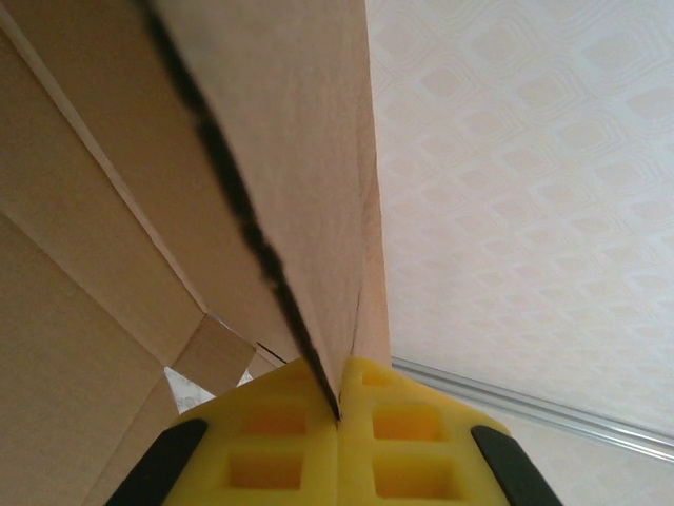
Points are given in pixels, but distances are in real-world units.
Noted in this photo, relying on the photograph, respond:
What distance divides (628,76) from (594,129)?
0.141ft

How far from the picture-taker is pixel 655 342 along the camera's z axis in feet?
1.555

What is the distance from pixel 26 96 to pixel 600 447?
0.886 metres

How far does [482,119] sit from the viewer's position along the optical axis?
327mm

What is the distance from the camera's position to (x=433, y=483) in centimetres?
6.1

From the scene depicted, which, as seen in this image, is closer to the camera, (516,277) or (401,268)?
(516,277)

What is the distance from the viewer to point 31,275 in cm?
17.2

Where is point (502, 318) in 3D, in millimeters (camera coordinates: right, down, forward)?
(229, 93, 563)

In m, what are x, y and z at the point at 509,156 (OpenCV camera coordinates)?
(0.147, -0.080, 0.346)

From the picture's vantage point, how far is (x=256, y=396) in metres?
0.073

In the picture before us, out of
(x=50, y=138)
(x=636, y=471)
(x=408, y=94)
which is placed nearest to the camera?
(x=50, y=138)

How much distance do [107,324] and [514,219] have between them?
35.6 cm

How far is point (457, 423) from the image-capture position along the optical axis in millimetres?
65

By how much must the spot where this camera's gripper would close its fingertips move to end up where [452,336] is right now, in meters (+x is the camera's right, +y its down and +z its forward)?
(0.189, 0.109, 0.575)

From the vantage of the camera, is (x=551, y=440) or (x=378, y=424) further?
(x=551, y=440)

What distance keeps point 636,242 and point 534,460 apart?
1.668 feet

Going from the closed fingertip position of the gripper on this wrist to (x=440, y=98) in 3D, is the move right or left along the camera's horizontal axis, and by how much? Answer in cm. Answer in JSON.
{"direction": "right", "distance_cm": 8.3}

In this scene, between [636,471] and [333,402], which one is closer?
[333,402]

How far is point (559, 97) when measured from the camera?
28.9cm

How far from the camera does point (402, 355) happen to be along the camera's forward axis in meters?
0.817

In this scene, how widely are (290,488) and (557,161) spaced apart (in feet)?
1.140

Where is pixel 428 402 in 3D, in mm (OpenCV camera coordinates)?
(16, 26, 71)

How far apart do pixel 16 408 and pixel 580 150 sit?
0.385m

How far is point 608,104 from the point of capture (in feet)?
0.922

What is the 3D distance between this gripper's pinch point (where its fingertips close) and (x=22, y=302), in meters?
0.153

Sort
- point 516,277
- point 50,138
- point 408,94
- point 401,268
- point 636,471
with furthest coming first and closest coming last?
point 636,471
point 401,268
point 516,277
point 408,94
point 50,138

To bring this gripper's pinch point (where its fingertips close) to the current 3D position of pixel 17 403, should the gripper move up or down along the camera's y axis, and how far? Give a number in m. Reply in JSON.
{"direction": "down", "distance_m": 0.036}
